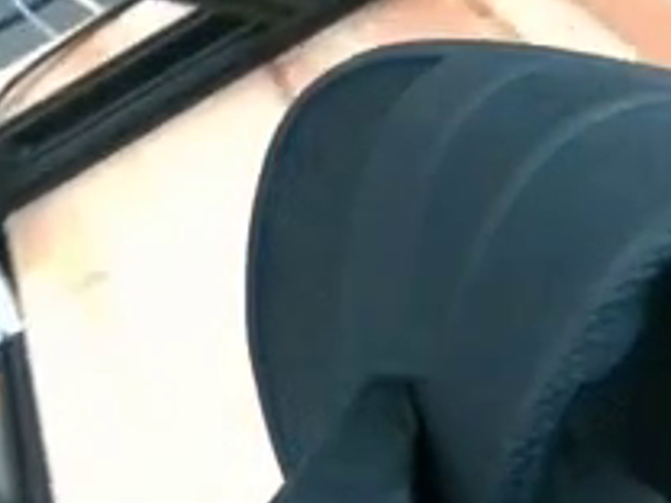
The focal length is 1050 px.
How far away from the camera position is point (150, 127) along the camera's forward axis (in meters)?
0.670

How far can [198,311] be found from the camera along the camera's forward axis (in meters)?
0.536

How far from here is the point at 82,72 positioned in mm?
736

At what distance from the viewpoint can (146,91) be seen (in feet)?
2.204

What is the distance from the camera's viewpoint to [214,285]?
54.4 cm

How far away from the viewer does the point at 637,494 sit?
0.077m

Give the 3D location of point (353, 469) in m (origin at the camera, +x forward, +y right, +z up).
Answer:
(0.082, 0.001, -0.017)

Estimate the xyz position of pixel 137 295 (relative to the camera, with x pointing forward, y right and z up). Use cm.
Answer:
(56.3, -10.6, -2.3)

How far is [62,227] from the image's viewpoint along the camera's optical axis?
0.635 meters

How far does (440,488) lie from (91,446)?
1.414 feet

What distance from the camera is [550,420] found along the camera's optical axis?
81 mm

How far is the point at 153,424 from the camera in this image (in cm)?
49.3

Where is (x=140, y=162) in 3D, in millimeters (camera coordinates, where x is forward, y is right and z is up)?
(651, -120, 55)
